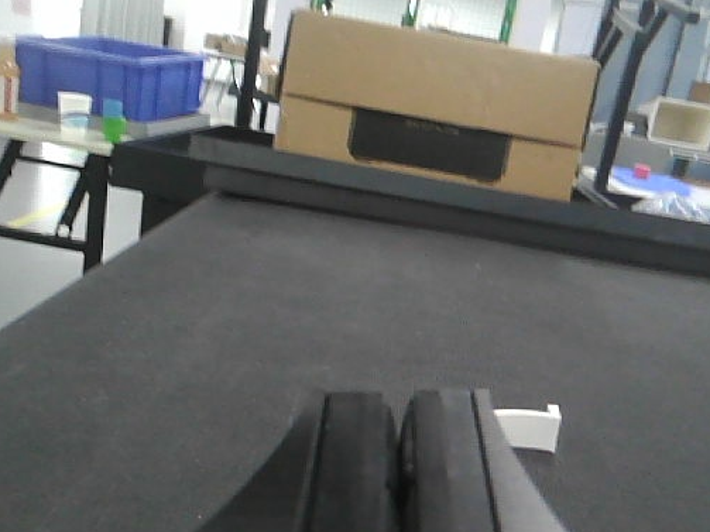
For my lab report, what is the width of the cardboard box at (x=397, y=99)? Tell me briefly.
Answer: About 0.21 m.
